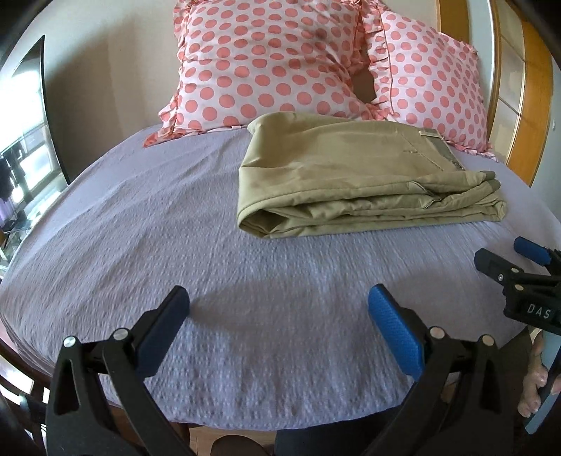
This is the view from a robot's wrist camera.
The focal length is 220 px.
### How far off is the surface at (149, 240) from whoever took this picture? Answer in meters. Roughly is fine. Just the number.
0.15

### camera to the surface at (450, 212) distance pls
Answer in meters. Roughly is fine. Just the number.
0.16

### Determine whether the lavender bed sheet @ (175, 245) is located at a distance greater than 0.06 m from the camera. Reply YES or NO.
YES.

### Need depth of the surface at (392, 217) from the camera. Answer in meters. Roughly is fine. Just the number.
0.16

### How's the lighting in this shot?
Bright and fairly even

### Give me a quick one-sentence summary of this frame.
A folded khaki cloth lies on a bed with a grayish-purple sheet and two polka-dot pillows, with black gripper fingers with blue parts in the foreground.

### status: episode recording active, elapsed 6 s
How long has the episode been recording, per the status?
It has been recording for 6 s.

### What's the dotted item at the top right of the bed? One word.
Pillow

